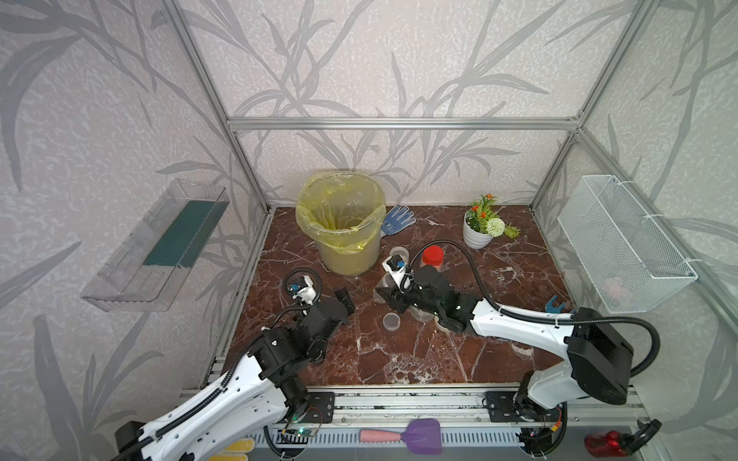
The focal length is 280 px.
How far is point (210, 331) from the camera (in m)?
0.904
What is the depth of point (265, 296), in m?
0.968
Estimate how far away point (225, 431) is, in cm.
53.0
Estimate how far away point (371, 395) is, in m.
0.783
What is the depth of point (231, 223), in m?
1.035
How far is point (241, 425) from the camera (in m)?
0.551
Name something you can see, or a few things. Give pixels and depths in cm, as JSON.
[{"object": "white pot artificial flowers", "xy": [481, 224], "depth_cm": 98.6}, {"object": "mesh trash bin yellow bag", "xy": [344, 213], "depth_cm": 101.9}, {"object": "blue dotted work glove", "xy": [399, 217], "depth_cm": 118.5}, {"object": "aluminium base rail", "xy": [355, 406], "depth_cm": 76.7}, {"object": "purple scoop pink handle", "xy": [420, 434], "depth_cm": 70.6}]
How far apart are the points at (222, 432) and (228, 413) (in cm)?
10.4
